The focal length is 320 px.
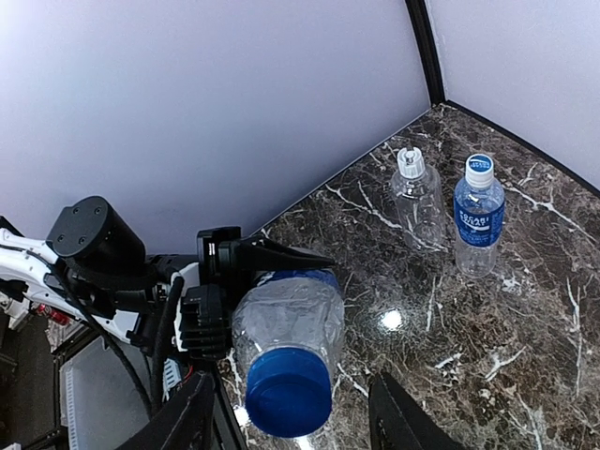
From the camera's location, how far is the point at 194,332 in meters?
0.16

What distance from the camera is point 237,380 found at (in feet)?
1.59

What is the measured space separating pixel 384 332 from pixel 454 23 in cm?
58.4

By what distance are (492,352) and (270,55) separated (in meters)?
0.58

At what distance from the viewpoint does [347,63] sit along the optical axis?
571mm

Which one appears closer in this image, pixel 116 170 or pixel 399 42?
pixel 116 170

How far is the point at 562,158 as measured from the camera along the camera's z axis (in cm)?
44.4

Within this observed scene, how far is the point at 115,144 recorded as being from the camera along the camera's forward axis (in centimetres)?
48.3

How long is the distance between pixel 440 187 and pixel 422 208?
0.04m

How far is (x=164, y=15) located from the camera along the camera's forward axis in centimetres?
39.5

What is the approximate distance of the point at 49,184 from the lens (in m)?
0.46

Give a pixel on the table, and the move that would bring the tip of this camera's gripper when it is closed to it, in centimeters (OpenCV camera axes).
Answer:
[544,310], offset (35.0, 6.6, 24.5)

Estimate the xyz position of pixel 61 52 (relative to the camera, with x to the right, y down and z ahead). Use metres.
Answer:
(-0.351, -0.264, 0.355)

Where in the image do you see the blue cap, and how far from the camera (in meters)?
[288,392], 0.095 meters

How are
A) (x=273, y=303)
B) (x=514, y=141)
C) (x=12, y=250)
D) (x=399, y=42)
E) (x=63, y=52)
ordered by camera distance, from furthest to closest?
1. (x=399, y=42)
2. (x=514, y=141)
3. (x=63, y=52)
4. (x=12, y=250)
5. (x=273, y=303)

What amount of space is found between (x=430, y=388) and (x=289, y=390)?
1.183 feet

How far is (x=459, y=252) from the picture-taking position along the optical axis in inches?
15.80

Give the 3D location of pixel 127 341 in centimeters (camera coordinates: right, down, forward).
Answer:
(-25.4, 18.0, 43.3)

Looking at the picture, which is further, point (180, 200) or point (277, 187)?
point (277, 187)
